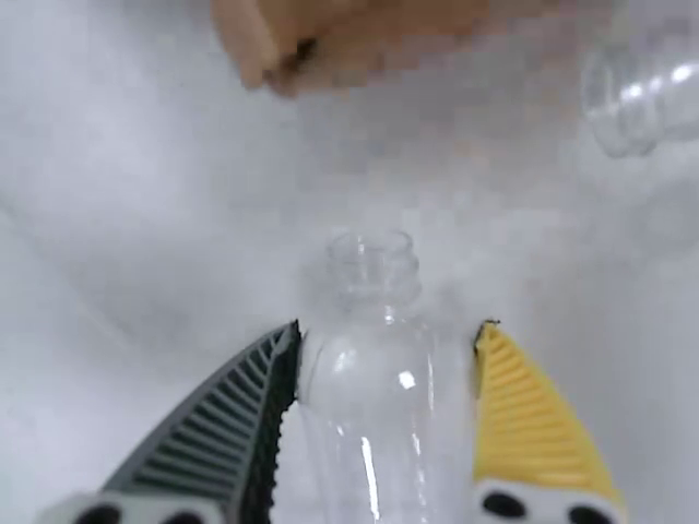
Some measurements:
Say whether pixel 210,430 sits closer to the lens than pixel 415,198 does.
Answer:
Yep.
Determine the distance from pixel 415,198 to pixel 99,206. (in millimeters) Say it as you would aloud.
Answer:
Seventy-five millimetres.
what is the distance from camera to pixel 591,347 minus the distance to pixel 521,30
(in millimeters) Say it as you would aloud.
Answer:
Thirty-seven millimetres.
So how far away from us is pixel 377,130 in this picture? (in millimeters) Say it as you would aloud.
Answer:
One hundred ten millimetres.
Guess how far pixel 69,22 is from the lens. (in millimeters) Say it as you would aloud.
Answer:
Ninety-nine millimetres.
